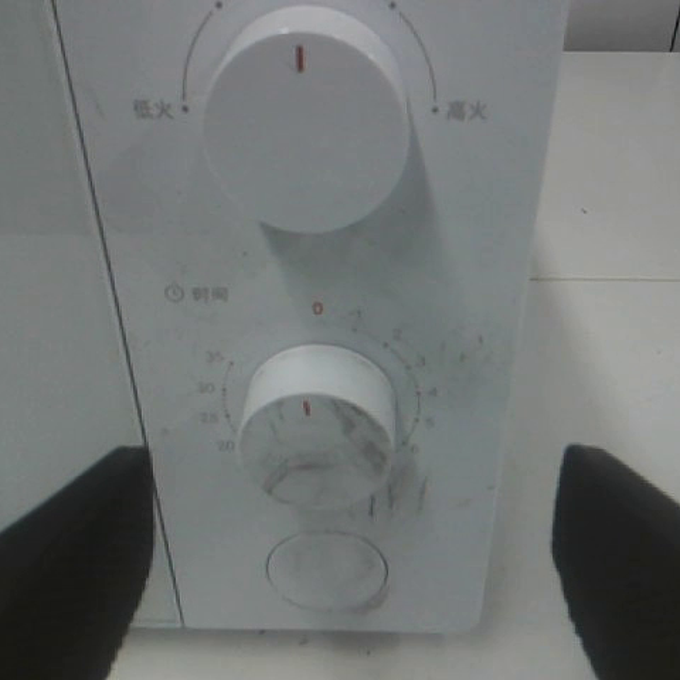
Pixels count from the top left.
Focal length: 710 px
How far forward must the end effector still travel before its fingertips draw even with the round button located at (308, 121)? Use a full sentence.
In the gripper's forward direction, the gap from the tips to the round button located at (308, 121) measures 0.9 in.

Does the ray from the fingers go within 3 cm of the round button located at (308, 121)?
no

